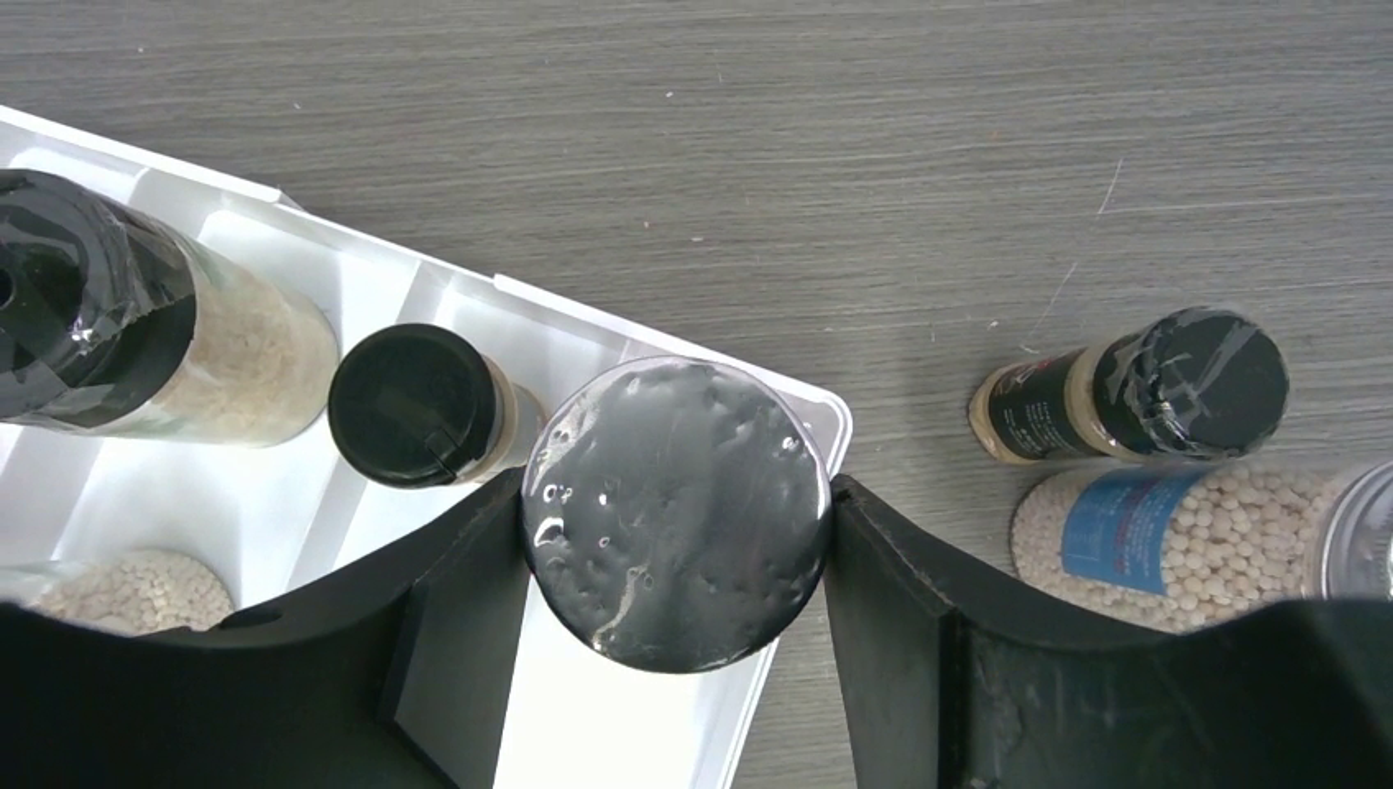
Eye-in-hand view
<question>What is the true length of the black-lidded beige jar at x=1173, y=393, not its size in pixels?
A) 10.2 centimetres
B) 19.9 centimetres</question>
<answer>A)</answer>
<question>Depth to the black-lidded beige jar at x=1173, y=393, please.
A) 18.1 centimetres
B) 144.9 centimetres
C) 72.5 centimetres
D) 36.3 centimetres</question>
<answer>A)</answer>
